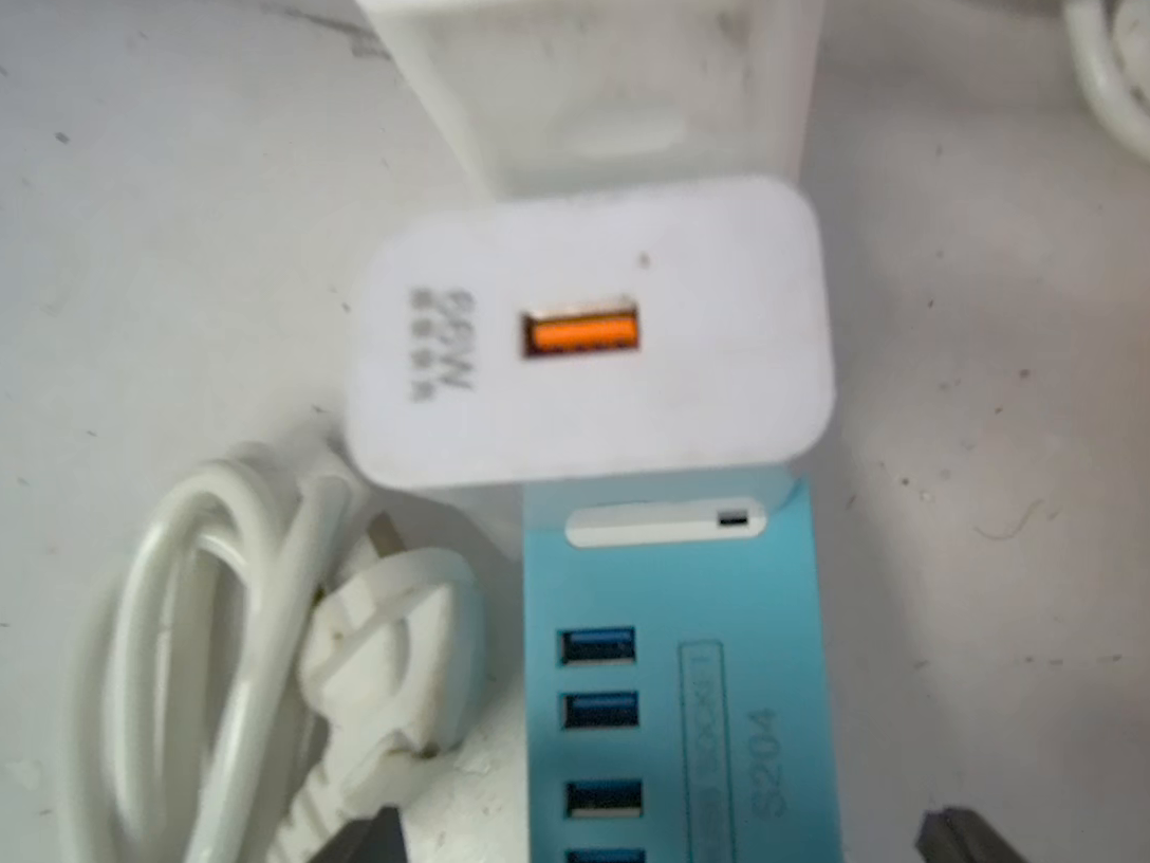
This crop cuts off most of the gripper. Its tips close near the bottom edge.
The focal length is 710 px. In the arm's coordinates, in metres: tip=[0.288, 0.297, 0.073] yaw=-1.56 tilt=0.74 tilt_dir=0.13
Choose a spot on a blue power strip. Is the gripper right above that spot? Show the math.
Blue power strip: pixel (683, 760)
Spot straight below the gripper: (669, 827)
Offset right in the image: about 0.002 m
Offset up in the image: about 0.009 m
Image right, in the arm's axes = (cos(yaw), sin(yaw)) = (cos(-1.56), sin(-1.56)) = (0.011, -1.000)
Image up, in the arm's axes = (-sin(yaw), cos(yaw)) = (1.000, 0.011)
Move = offset right * image right + offset up * image up = 0.002 * (0.011, -1.000) + 0.009 * (1.000, 0.011) = (0.009, -0.002) m
Goal = tip + move = (0.288, 0.297) + (0.009, -0.002) = (0.297, 0.295) m
Length of the move = sqrt(0.009^2 + (-0.002)^2) = 0.009 m
Lined up (within 0.02 m)? 0.009 < 0.02, so yes
